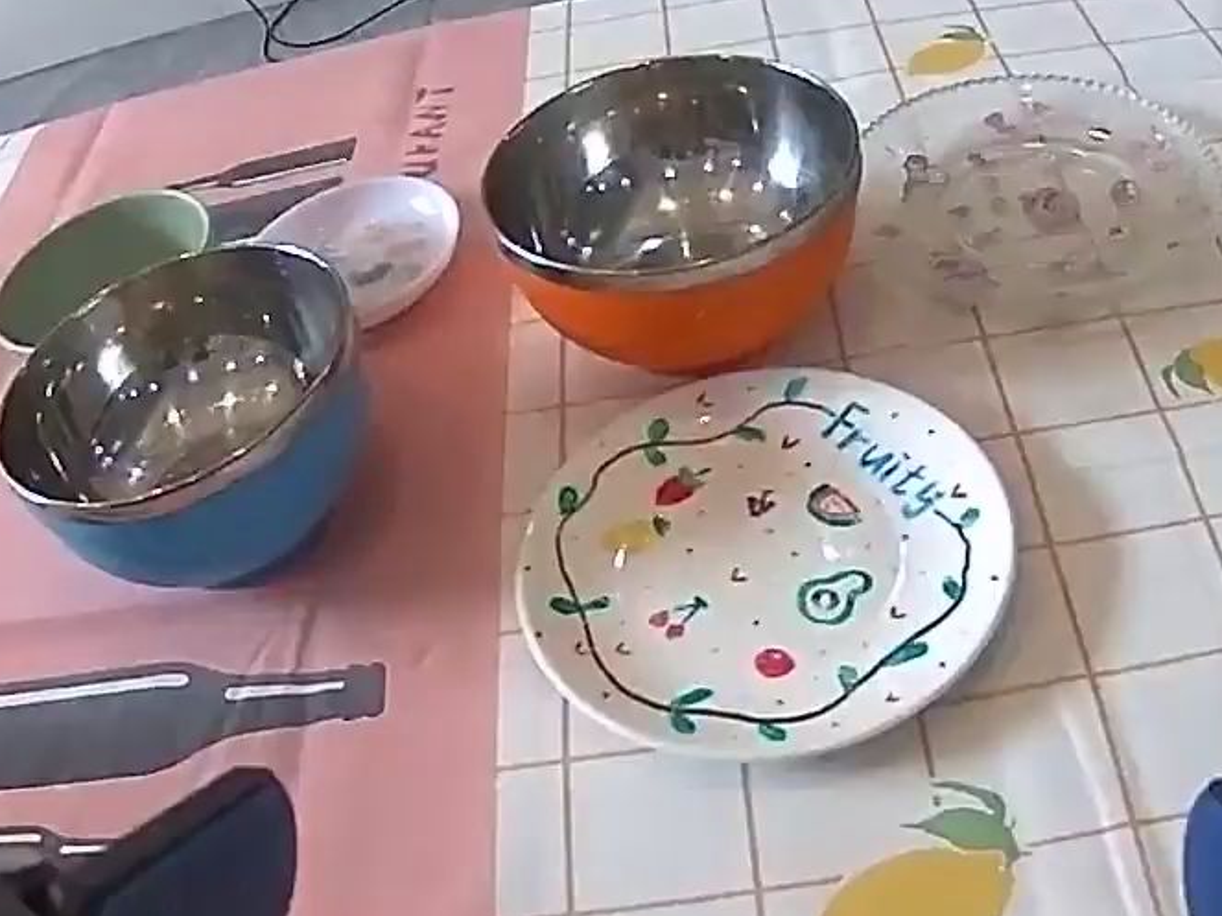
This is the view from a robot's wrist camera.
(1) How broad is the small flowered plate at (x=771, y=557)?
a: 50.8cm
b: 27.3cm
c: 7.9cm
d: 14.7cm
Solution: d
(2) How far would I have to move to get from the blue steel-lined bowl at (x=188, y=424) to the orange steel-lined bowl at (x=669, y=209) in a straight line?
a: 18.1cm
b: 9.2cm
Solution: a
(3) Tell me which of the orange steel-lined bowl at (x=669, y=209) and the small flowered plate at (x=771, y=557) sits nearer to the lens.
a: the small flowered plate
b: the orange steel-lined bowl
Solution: a
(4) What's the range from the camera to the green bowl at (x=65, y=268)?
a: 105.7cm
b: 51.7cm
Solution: b
